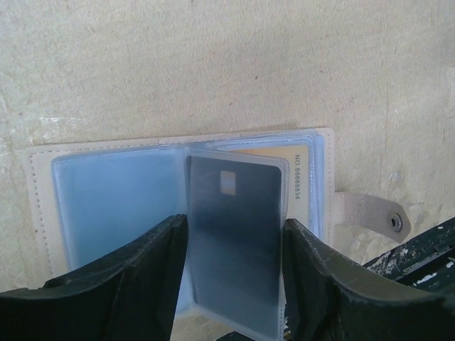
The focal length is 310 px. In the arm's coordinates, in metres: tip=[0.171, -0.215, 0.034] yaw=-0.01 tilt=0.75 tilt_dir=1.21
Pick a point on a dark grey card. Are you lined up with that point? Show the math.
Dark grey card: pixel (234, 195)
Where the gripper would land if it went straight down: (232, 223)
Gap right in the picture ≈ 0.000 m
Gap up in the picture ≈ 0.015 m
Picture right, in the arm's axes = (cos(yaw), sin(yaw)) = (cos(-0.01), sin(-0.01)) = (1.000, -0.010)
Picture up, in the arm's axes = (-sin(yaw), cos(yaw)) = (0.010, 1.000)
Move = gap right × picture right + gap up × picture up = 0.000 × (1.000, -0.010) + 0.015 × (0.010, 1.000) = (0.000, 0.015) m
Goal = tip + move = (0.171, -0.215) + (0.000, 0.015) = (0.171, -0.200) m
Length of the move = √(0.000² + 0.015²) = 0.015 m
Lined up (within 0.02 m)? 0.015 < 0.02, so yes
